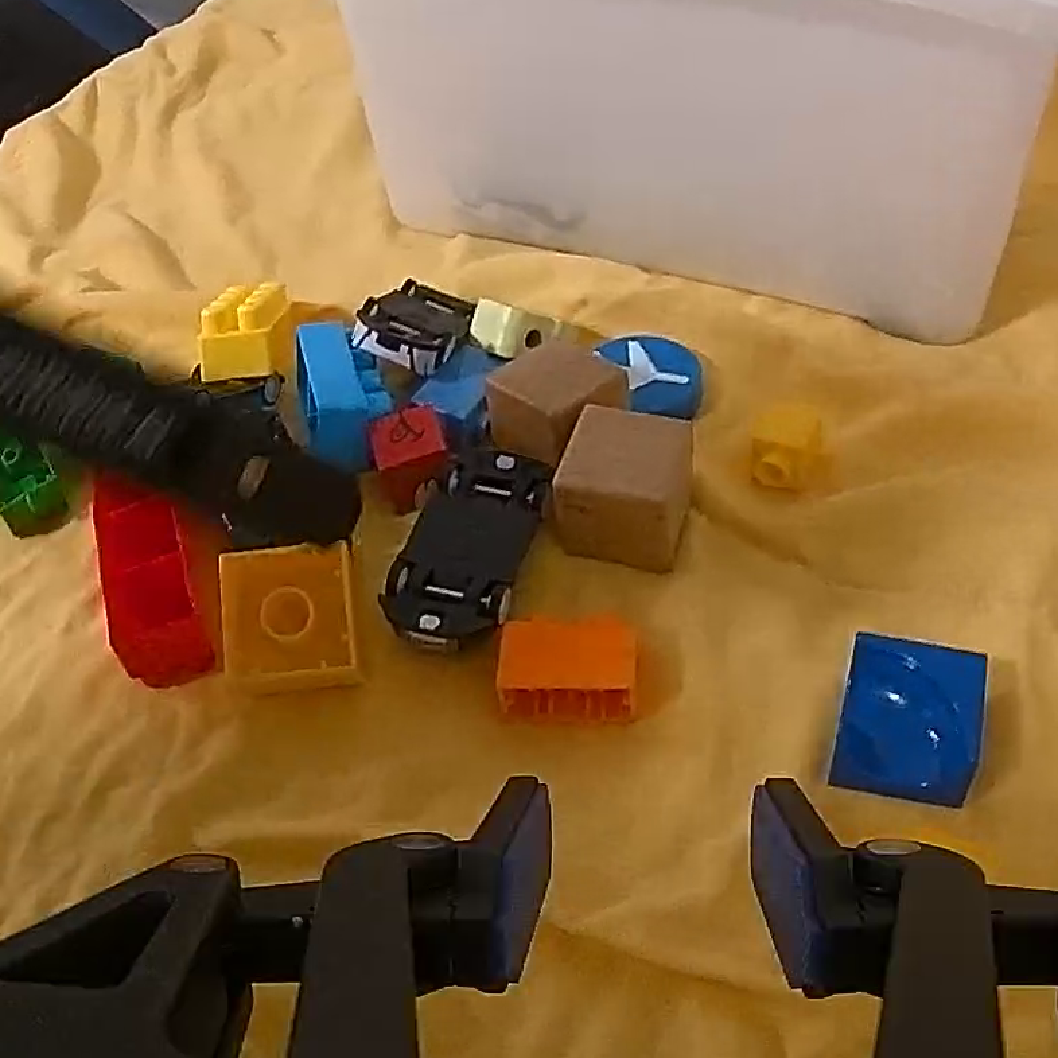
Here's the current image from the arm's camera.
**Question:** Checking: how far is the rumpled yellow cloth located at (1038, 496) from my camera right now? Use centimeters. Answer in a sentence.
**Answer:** The distance from the camera to the rumpled yellow cloth located at (1038, 496) is 26.6 cm.

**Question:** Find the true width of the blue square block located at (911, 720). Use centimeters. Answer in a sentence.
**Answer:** The span of the blue square block located at (911, 720) from edge to edge is 3.2 cm.

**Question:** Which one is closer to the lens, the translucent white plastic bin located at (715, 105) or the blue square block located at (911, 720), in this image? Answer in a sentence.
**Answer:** In this photo, of the translucent white plastic bin located at (715, 105) and the blue square block located at (911, 720), the one closer to the camera is the blue square block.

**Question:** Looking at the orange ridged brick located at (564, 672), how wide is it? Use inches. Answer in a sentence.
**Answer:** The orange ridged brick located at (564, 672) has a width of 1.2 in.

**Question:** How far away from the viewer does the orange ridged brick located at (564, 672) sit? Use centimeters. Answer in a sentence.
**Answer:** In this image, the depth of the orange ridged brick located at (564, 672) is roughly 21.9 cm.

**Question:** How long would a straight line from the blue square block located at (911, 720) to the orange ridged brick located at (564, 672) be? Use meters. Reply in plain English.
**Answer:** Straight-line distance, the blue square block located at (911, 720) to the orange ridged brick located at (564, 672): 0.076 m.

